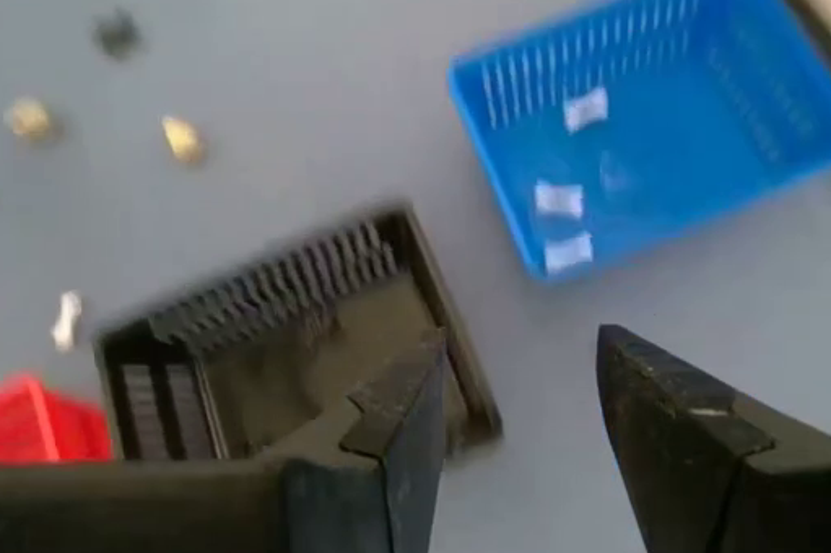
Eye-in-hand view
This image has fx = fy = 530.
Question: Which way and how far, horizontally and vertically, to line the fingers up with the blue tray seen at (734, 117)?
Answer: Right 13.0 centimeters; up 3.4 centimeters.

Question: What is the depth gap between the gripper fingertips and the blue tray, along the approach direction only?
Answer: 19.7 centimeters.

